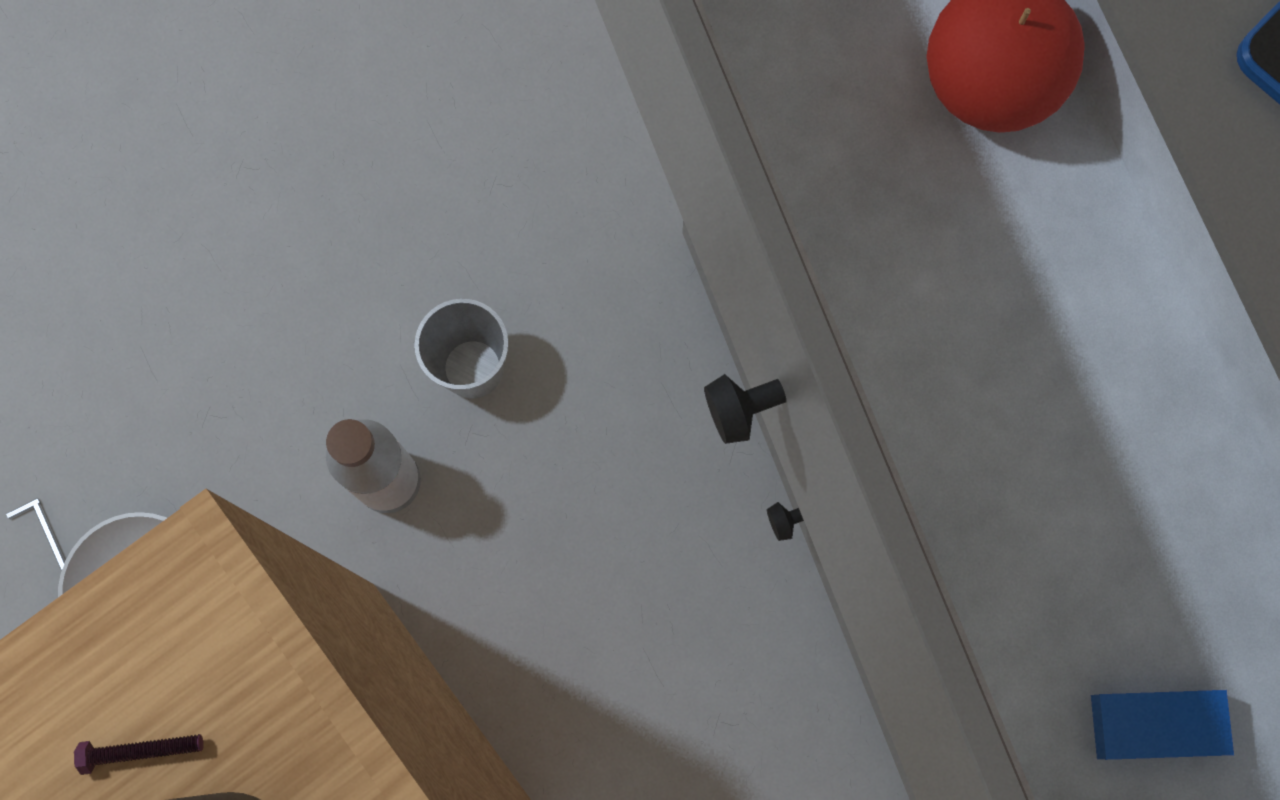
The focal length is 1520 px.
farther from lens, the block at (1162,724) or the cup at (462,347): cup
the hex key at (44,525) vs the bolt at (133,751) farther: hex key
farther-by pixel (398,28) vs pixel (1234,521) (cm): 58.4
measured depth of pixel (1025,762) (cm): 63.5
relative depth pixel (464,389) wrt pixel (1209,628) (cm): 45.4
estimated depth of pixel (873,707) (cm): 110.8
